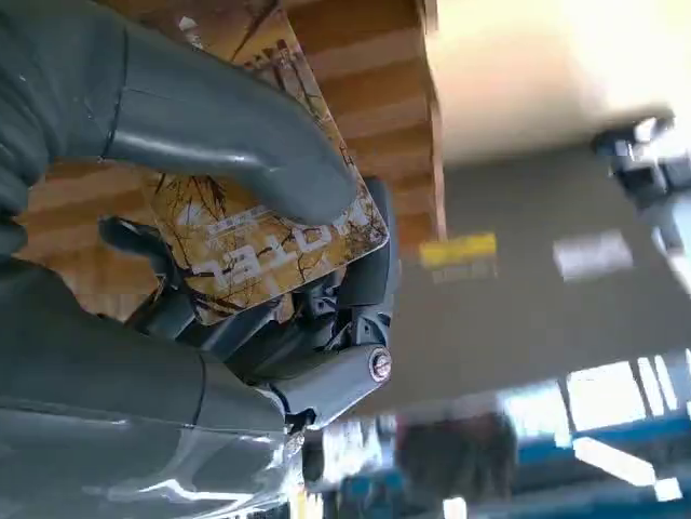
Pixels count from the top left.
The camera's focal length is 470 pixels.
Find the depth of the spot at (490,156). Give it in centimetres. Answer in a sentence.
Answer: Looking through the camera, the spot at (490,156) is about 51.6 centimetres away.
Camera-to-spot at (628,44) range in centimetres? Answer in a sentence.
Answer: By my estimate, the spot at (628,44) is 35.8 centimetres from the camera.
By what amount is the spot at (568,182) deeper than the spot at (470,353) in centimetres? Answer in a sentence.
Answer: Depth-wise, the spot at (568,182) exceeds the spot at (470,353) by 8.8 centimetres.
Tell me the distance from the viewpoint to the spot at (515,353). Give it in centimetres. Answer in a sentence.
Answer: Looking through the camera, the spot at (515,353) is about 39.7 centimetres away.
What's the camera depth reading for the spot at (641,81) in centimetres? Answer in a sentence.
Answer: The spot at (641,81) sits 42.0 centimetres from the camera.
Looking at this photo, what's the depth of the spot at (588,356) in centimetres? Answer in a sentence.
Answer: Looking through the camera, the spot at (588,356) is about 38.8 centimetres away.
